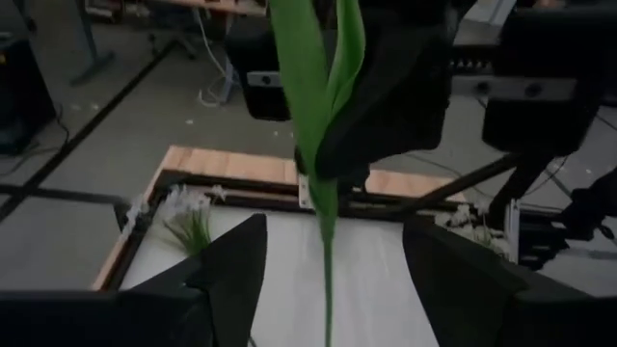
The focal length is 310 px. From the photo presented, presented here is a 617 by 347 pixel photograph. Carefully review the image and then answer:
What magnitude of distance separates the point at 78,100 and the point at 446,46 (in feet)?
9.508

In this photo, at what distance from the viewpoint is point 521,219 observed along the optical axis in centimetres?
75.1

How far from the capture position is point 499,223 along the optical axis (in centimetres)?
68.6

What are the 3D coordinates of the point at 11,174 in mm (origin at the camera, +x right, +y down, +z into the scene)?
(-1638, -8, 1689)

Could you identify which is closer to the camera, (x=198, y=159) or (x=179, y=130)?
(x=198, y=159)

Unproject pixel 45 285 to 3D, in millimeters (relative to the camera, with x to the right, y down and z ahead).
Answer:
(-1097, 454, 1279)

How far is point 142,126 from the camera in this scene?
7.272ft

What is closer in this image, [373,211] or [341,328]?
[341,328]

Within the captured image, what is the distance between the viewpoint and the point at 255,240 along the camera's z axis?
87 millimetres

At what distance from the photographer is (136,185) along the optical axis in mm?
1780

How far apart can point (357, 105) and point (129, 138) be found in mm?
2350

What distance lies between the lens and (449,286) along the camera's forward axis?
0.256ft

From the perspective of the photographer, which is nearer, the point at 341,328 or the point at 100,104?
the point at 341,328

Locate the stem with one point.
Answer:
(327, 280)

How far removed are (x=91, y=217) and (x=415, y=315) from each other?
1.665 m

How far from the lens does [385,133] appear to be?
13.2 cm

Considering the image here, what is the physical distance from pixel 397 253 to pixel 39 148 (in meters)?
2.235

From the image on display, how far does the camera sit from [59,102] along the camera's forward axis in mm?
2269
